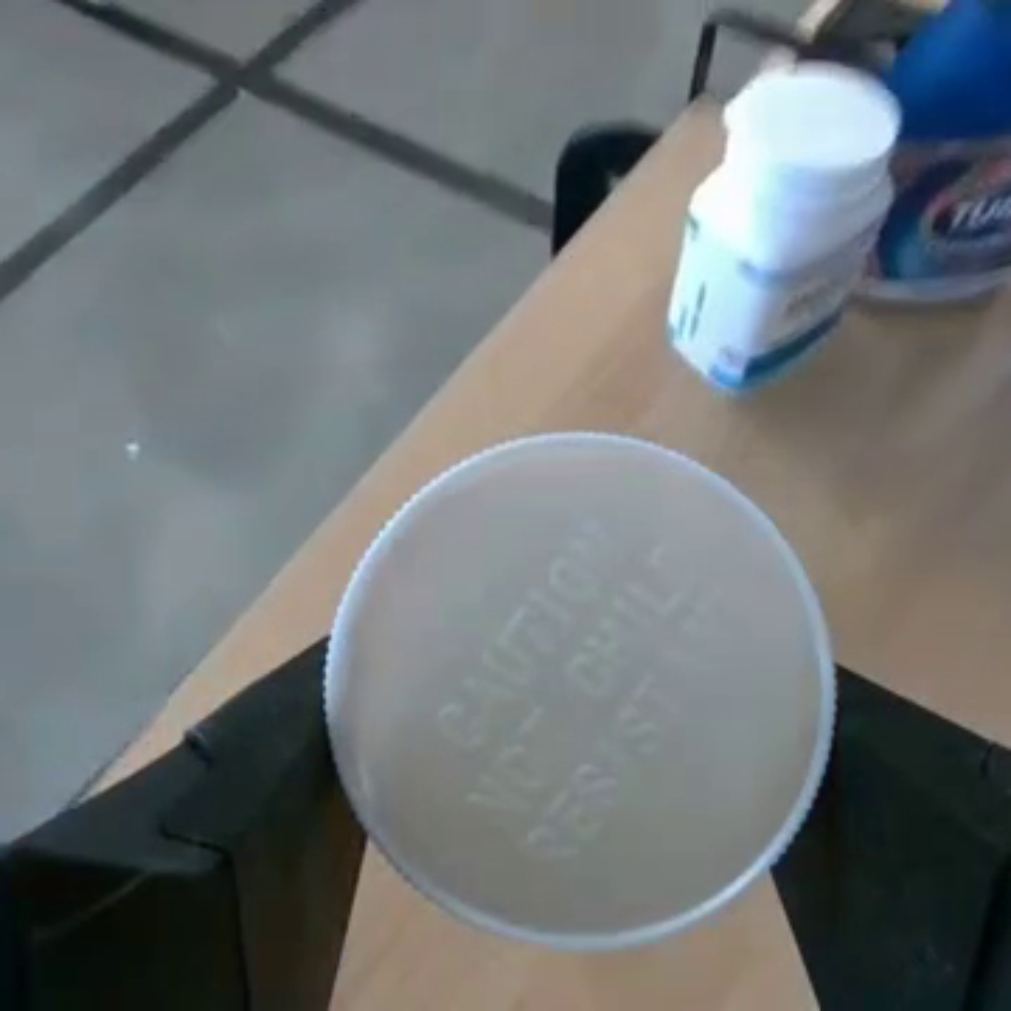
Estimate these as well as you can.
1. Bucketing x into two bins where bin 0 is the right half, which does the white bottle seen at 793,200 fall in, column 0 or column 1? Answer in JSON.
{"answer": "column 0"}
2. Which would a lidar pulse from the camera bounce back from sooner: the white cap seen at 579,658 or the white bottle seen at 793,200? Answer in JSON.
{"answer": "the white cap"}
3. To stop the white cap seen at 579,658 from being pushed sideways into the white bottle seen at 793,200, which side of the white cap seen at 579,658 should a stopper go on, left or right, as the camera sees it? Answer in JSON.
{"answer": "right"}
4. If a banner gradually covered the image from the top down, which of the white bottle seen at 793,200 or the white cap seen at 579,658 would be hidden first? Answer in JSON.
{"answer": "the white bottle"}
